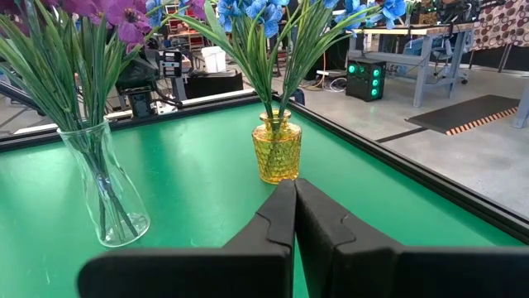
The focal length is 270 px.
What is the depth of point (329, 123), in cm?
56.2
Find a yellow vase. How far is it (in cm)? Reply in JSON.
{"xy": [277, 149], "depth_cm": 37.7}
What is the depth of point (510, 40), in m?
3.545
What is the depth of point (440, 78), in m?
3.195
